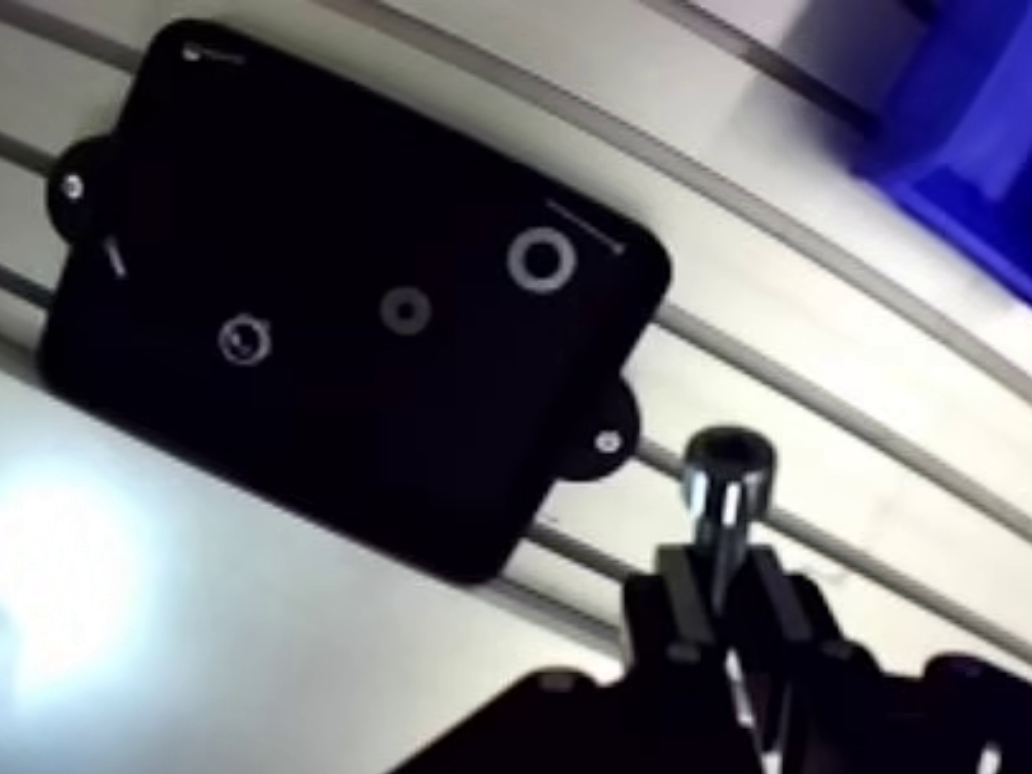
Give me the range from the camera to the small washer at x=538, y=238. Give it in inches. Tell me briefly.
Approximately 13.1 inches.
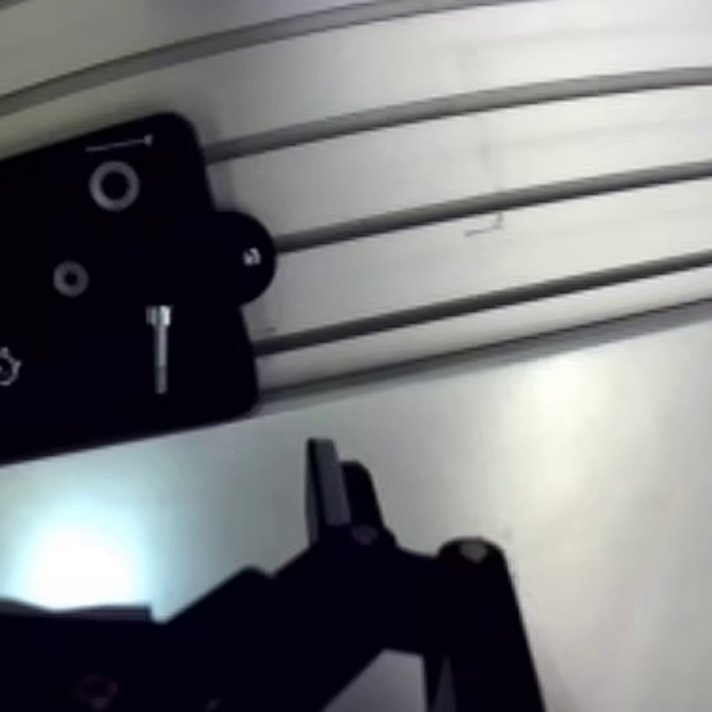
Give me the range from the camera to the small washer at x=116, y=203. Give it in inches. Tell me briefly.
Approximately 12.8 inches.
